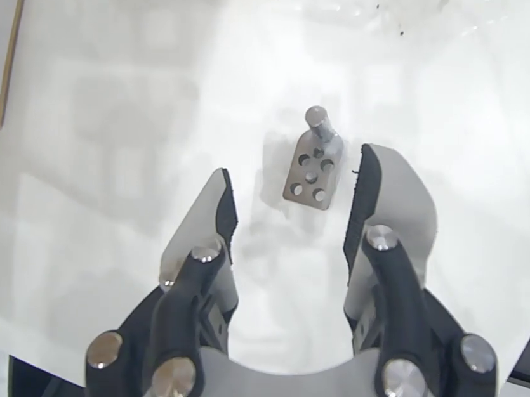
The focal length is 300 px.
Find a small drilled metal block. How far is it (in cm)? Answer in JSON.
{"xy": [310, 184], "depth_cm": 15.0}
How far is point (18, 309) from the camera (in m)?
0.208
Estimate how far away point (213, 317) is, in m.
0.077
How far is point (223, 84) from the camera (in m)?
0.165
